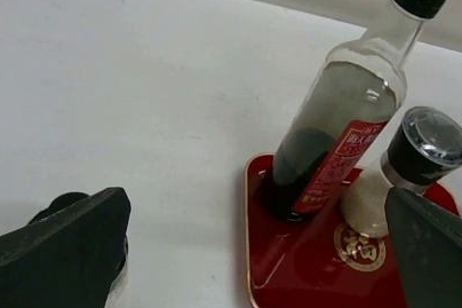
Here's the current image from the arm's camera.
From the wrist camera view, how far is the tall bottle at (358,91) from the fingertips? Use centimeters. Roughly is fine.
18 centimetres
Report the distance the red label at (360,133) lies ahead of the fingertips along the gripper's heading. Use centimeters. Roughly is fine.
13 centimetres
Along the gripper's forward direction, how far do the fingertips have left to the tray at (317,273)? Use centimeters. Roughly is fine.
9 centimetres
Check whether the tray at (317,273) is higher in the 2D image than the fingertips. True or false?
false
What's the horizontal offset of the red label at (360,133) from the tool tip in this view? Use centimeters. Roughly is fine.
right 7 centimetres
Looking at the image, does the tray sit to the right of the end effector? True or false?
true
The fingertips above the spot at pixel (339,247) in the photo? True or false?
true
